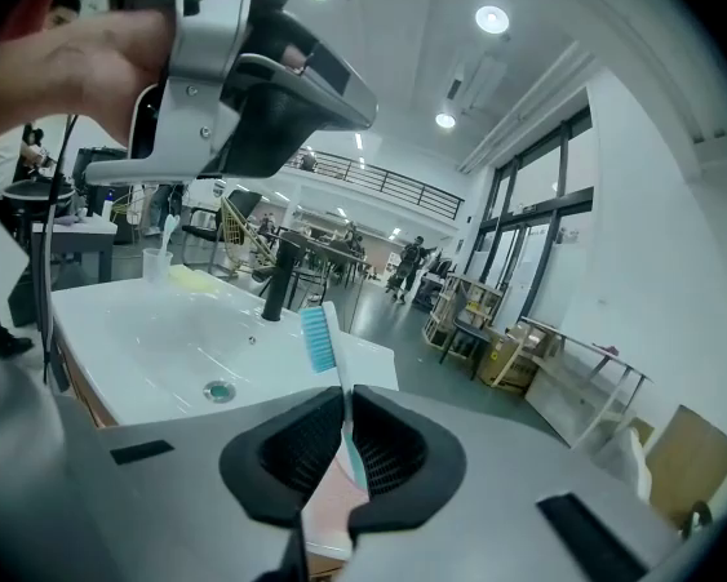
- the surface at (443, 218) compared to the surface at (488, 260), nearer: surface at (488, 260)
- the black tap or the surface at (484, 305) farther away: surface at (484, 305)
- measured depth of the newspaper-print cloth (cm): Not in this picture
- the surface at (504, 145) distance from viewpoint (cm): 318
